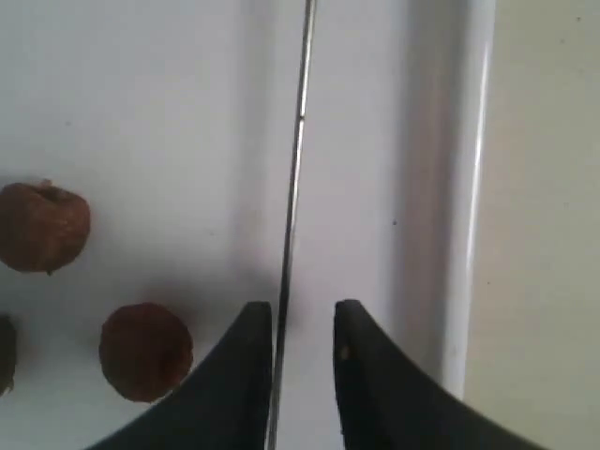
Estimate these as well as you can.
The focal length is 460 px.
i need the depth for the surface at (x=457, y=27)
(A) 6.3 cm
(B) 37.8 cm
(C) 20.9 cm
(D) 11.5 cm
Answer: D
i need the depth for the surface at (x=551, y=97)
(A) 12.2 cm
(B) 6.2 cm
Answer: A
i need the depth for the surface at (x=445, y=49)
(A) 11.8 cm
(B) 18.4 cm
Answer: A
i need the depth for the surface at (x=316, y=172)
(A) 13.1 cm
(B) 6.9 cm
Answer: A
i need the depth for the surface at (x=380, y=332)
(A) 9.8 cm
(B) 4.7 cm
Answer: A
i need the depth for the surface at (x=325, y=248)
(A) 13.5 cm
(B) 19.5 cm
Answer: A
